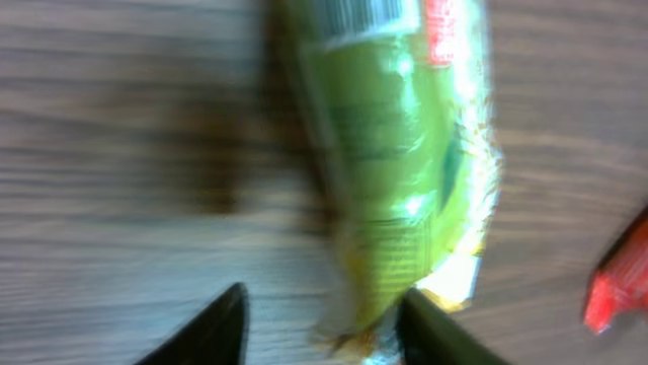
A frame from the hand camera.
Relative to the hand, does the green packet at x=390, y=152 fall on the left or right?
right
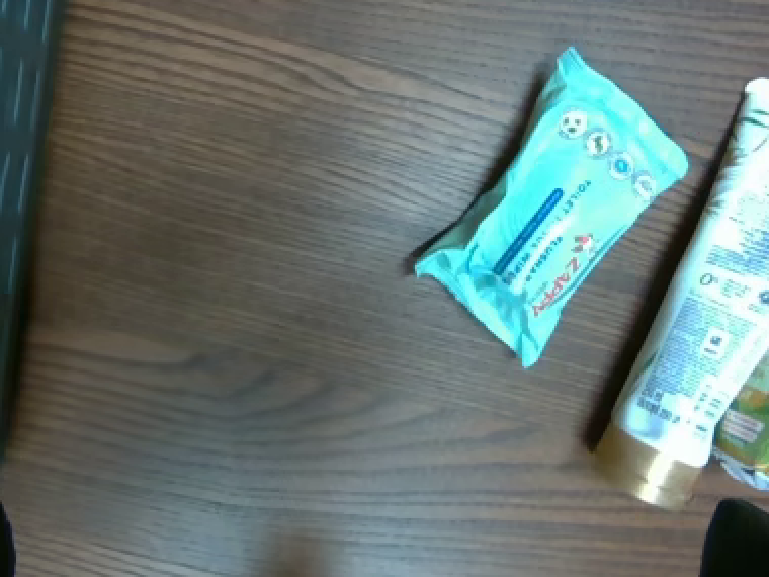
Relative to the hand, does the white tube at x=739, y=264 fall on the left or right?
right
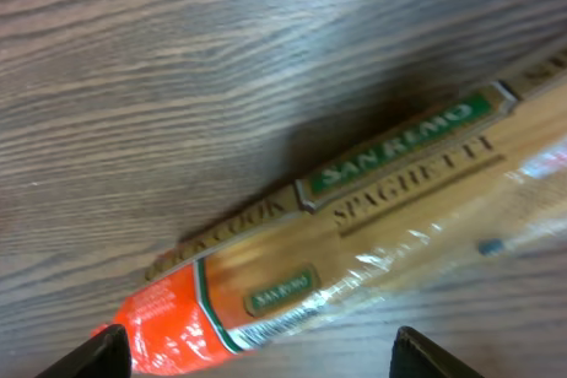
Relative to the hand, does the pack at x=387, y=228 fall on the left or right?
right
